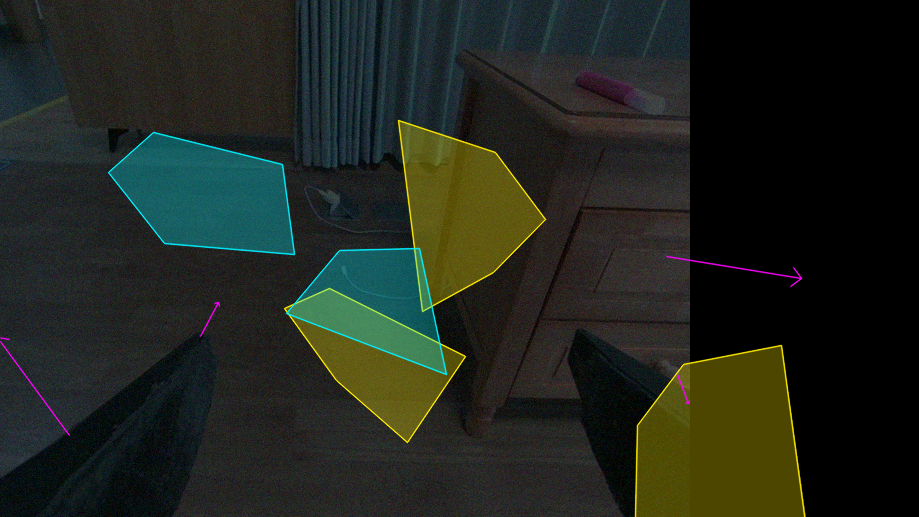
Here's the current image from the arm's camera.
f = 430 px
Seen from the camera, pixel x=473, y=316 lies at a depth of 69.5 centimeters.
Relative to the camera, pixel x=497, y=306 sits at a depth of 55.7 centimeters.
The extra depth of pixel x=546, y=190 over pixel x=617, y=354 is 34.3 centimeters.
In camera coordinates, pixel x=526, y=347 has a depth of 55.3 centimeters.
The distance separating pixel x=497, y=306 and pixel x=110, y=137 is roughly 164.9 centimeters.
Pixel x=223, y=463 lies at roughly 63.3 centimeters from the camera.
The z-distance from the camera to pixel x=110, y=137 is 165.2 centimeters.
